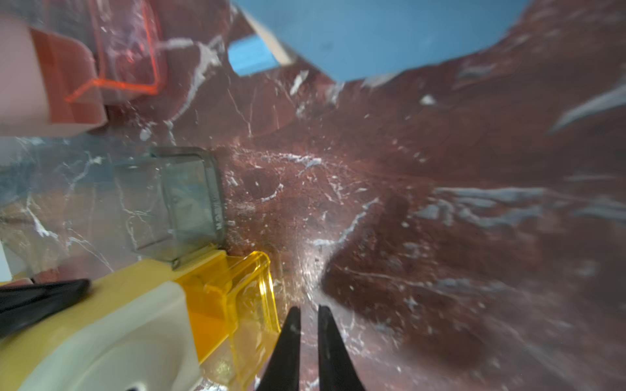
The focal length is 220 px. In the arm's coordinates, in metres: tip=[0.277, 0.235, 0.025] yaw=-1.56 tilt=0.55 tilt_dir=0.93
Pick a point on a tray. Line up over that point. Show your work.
Tray: at (236, 304)
Going straight down, the gripper lands at: (322, 298)
Error right in the picture ≈ -0.036 m
Error up in the picture ≈ -0.003 m
Picture right, in the arm's axes = (cos(yaw), sin(yaw)) = (cos(-1.56), sin(-1.56)) = (0.011, -1.000)
Picture up, in the arm's axes = (-sin(yaw), cos(yaw)) = (1.000, 0.011)
Move = error right * picture right + error up * picture up = -0.036 * (0.011, -1.000) + (-0.003) * (1.000, 0.011) = (-0.003, 0.036) m
Target = tip + move = (0.277, 0.235) + (-0.003, 0.036) = (0.274, 0.271) m
Distance to move = sqrt((-0.003)^2 + 0.036^2) = 0.036 m
Lined up already (within 0.02 m)? 0.036 >= 0.02, so no
